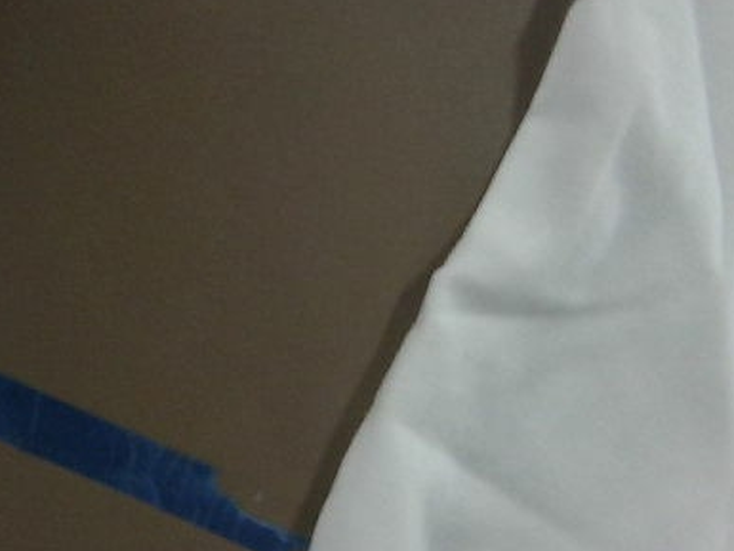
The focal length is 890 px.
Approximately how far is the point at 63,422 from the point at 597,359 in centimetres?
9.5

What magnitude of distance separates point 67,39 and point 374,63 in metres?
0.06

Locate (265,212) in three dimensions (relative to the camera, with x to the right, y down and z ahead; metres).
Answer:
(-0.018, -0.011, 0.156)

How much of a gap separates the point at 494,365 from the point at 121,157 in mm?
76

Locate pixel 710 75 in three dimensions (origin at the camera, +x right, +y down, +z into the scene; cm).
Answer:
(6.4, -3.7, 16.9)

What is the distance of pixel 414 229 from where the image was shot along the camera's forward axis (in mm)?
161

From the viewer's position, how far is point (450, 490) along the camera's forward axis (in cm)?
16.2

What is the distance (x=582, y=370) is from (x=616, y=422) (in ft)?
0.04

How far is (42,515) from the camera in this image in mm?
150

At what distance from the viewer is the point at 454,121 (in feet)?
0.53

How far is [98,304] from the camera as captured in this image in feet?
0.50

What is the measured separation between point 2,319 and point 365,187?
0.220 ft

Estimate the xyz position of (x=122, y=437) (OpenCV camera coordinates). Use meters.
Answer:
(-0.042, 0.028, 0.152)

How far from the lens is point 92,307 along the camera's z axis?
0.496ft

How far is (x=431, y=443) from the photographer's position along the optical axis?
6.34 inches

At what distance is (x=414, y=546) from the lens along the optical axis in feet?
0.53

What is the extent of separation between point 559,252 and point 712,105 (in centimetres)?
4.0

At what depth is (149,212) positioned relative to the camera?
6.00 inches
